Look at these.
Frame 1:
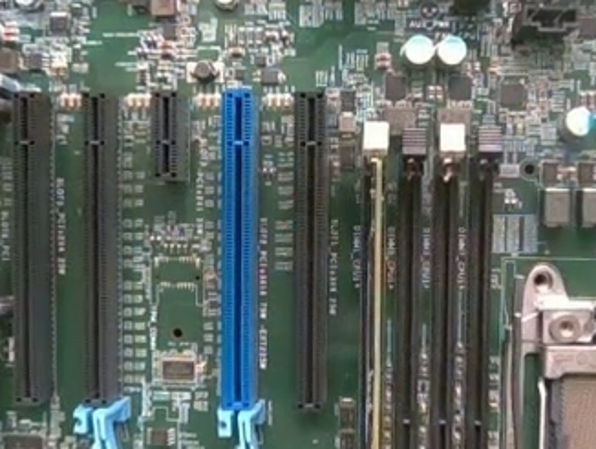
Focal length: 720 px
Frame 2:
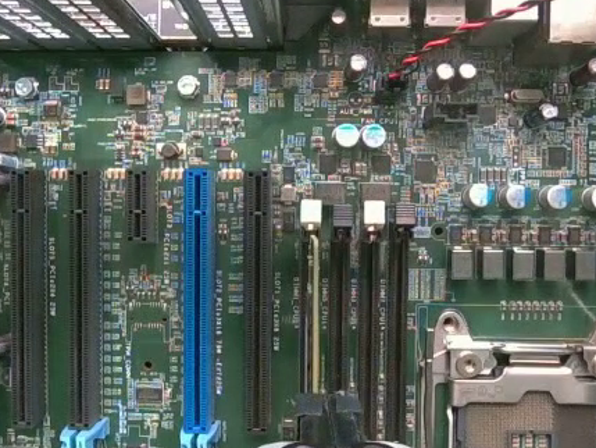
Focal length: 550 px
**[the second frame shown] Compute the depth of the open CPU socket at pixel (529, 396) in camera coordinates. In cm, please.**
19.1 cm

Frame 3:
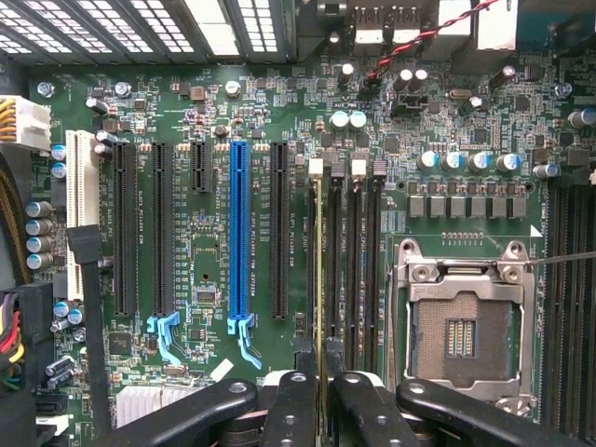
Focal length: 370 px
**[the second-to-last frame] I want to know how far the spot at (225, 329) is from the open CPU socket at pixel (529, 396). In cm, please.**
10.8 cm

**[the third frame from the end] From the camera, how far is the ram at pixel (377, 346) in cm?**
20.7 cm

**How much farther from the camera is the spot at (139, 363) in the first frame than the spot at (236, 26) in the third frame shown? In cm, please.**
6.3 cm

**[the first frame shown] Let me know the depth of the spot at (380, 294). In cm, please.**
20.7 cm

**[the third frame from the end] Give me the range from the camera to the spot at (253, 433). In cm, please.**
20.6 cm

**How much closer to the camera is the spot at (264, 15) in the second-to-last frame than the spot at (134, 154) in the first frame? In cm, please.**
5.6 cm

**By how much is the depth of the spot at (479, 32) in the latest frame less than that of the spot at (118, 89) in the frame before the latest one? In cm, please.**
3.1 cm

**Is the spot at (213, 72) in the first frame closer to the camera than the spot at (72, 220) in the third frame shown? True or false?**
false

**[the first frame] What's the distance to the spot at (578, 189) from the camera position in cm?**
20.2 cm

